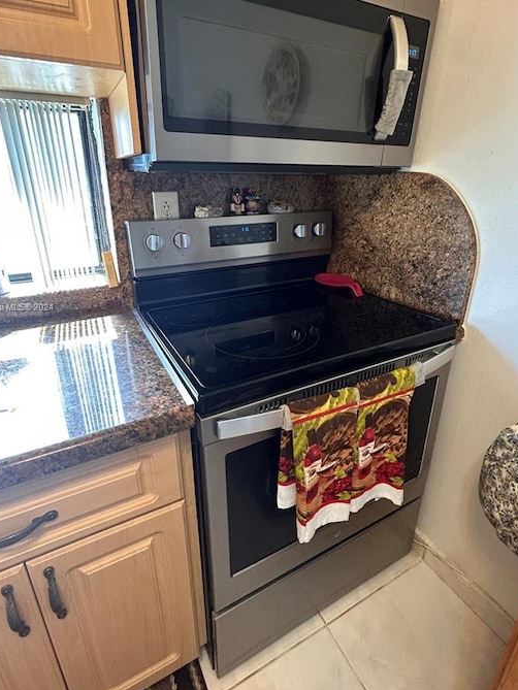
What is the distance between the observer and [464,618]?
1.33 m

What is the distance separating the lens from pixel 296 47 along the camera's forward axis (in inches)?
31.7

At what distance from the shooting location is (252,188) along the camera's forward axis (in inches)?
50.5

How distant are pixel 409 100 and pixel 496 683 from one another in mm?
1389

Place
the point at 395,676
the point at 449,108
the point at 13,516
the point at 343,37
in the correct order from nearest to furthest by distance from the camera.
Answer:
the point at 13,516 → the point at 343,37 → the point at 449,108 → the point at 395,676

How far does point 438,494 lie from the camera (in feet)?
4.49

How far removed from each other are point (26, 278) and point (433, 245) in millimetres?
1319

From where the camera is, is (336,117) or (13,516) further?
(336,117)

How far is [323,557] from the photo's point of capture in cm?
117

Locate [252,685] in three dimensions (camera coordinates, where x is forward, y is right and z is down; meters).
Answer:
(1.14, -0.02, 0.95)

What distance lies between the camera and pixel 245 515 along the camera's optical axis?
921 mm

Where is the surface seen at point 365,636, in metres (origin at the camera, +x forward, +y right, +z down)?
(1.27, 0.33, 0.91)

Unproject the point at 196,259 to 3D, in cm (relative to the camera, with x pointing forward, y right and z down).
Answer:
(120, -21, -29)

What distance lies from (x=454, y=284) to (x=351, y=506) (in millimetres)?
700

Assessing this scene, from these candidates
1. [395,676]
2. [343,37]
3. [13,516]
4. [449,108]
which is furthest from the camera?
[395,676]

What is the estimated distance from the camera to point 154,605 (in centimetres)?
92

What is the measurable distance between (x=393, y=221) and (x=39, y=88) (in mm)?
1117

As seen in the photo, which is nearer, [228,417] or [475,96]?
[228,417]

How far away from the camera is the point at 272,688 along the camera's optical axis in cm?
114

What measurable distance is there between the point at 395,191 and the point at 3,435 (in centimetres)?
124

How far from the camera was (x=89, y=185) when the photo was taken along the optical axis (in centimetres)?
112

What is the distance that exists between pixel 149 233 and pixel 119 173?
20cm

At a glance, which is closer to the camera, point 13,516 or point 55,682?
point 13,516
